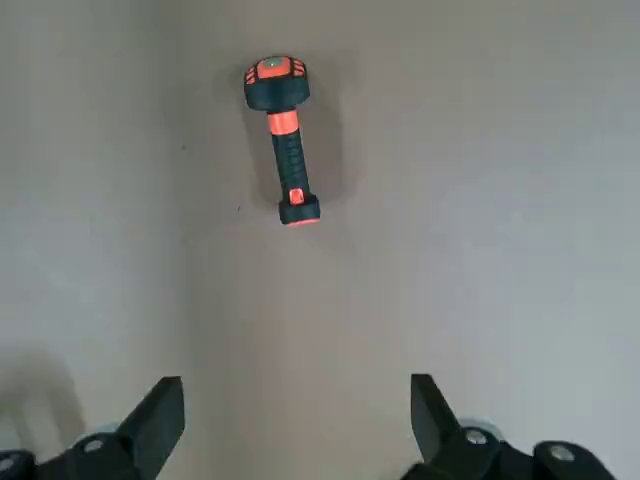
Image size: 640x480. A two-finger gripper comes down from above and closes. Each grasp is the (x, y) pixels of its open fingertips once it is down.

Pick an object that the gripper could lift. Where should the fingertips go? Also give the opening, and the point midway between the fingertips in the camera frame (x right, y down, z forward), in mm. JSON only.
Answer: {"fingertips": [[265, 146], [310, 141]], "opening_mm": 52, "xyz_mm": [-39, -112, 444]}

